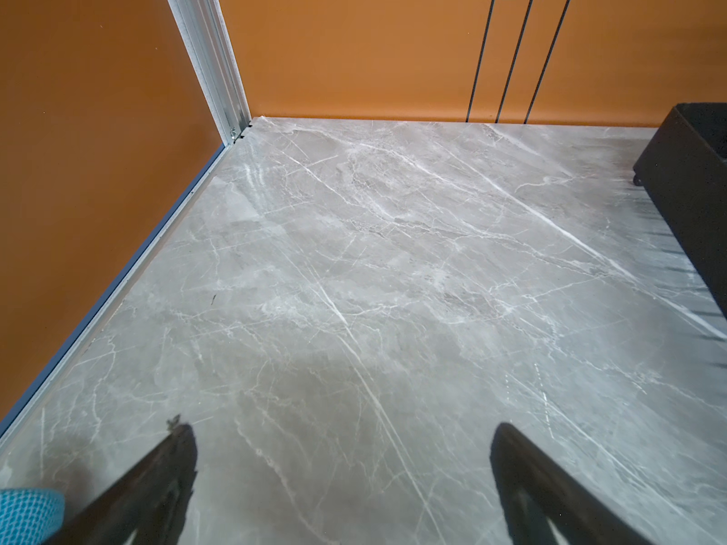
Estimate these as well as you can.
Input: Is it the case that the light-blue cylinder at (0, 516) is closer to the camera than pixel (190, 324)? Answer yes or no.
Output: Yes
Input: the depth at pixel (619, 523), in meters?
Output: Approx. 0.066 m
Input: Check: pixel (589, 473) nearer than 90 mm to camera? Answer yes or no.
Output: No
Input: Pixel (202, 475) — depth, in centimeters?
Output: Approx. 16.8 cm
